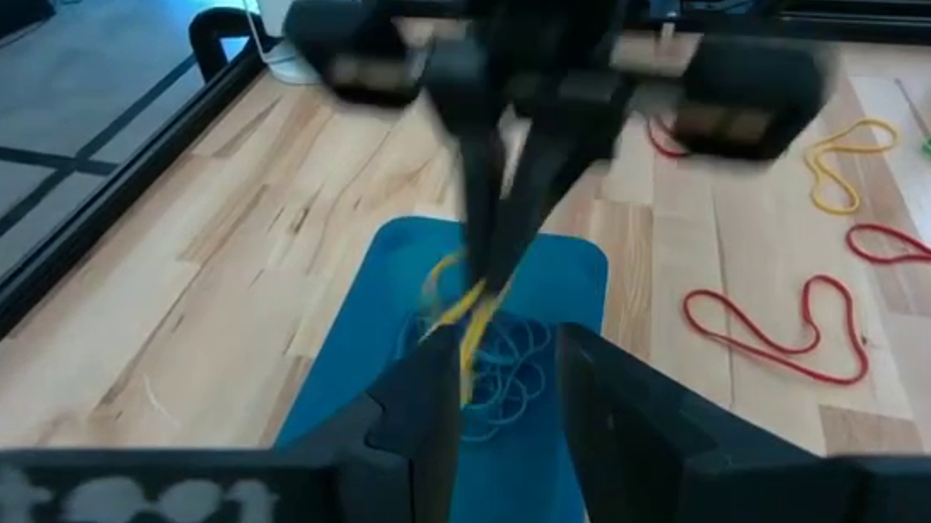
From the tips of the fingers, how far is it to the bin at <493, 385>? 20.5 centimetres
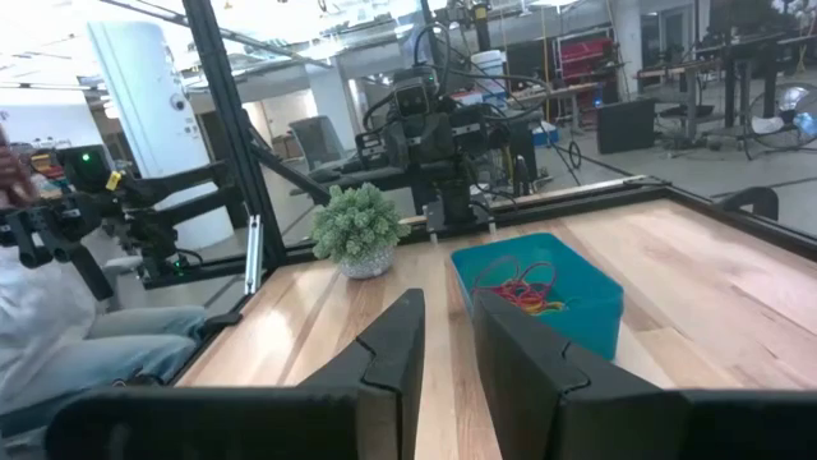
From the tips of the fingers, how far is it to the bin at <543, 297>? 39.8 centimetres
